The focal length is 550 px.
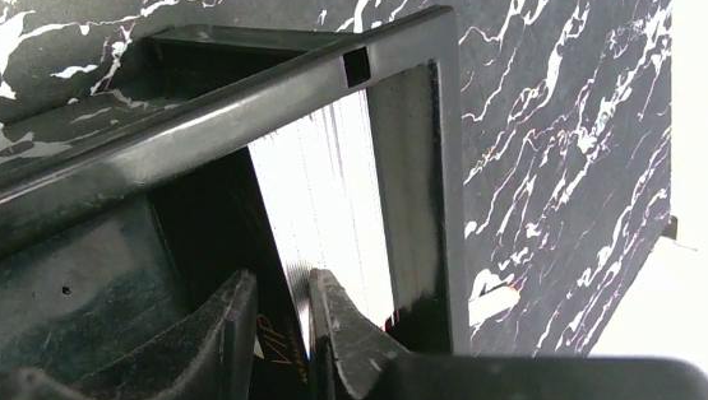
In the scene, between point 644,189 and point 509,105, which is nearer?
point 509,105

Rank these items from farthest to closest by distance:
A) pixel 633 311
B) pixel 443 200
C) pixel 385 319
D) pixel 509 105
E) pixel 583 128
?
pixel 633 311
pixel 583 128
pixel 509 105
pixel 385 319
pixel 443 200

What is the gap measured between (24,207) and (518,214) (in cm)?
31.9

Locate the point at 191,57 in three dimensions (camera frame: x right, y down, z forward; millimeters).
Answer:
(-44, -39, 148)

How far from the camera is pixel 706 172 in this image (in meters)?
0.560

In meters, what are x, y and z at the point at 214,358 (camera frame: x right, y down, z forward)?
(-0.023, 0.027, 0.090)

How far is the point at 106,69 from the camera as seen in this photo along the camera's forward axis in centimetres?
15.1

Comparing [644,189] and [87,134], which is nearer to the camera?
[87,134]

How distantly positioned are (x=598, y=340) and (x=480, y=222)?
31.0cm

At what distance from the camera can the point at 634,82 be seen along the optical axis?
0.439 m

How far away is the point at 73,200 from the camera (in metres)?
0.078

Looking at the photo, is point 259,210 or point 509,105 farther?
point 509,105

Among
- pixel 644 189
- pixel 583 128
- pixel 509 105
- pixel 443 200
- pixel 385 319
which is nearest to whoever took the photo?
pixel 443 200

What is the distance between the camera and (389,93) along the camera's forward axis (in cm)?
13.0

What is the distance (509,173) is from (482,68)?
0.249ft

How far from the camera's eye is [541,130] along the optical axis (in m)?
0.349

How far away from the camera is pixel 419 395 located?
36mm

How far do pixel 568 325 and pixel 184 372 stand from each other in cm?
45.9

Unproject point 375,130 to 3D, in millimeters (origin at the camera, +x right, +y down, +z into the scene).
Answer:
(5, -17, 137)

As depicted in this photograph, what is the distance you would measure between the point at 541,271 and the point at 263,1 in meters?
0.301

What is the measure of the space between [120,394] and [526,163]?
0.313m

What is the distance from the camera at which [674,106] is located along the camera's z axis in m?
0.527

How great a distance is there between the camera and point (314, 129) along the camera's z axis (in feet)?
0.405
